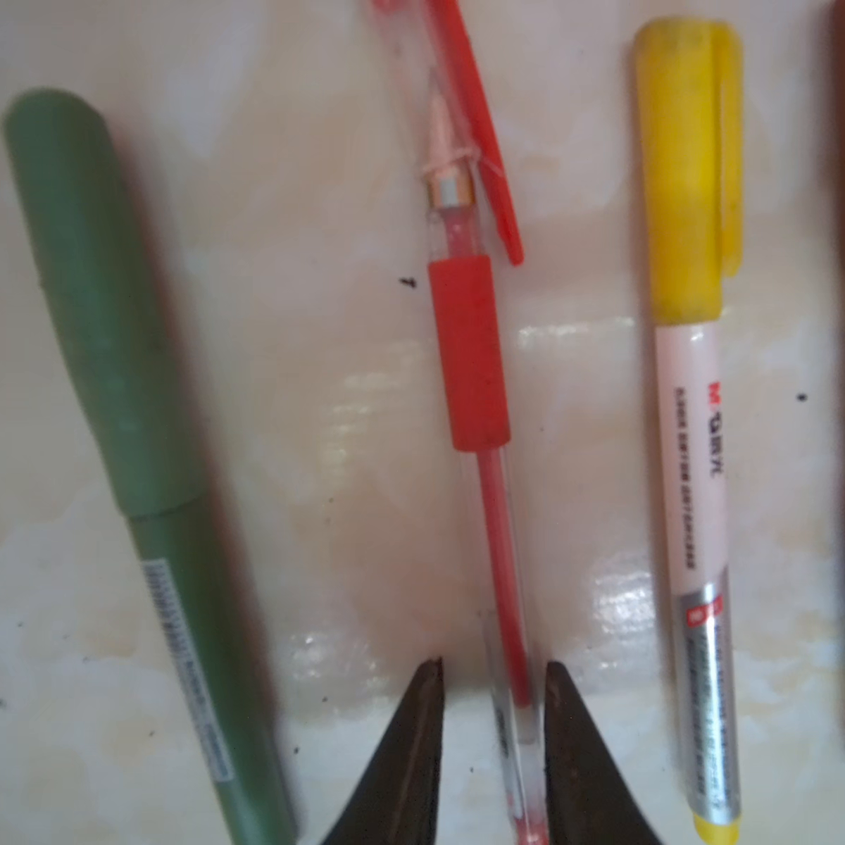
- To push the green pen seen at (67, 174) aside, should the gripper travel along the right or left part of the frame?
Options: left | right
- left
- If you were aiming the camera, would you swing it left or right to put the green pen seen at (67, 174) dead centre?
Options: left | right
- left
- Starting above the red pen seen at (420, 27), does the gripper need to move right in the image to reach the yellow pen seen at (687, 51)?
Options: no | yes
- yes
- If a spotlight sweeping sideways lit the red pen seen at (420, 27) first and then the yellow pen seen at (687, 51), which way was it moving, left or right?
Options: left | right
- right
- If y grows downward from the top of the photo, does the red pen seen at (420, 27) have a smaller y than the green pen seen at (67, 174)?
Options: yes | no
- yes
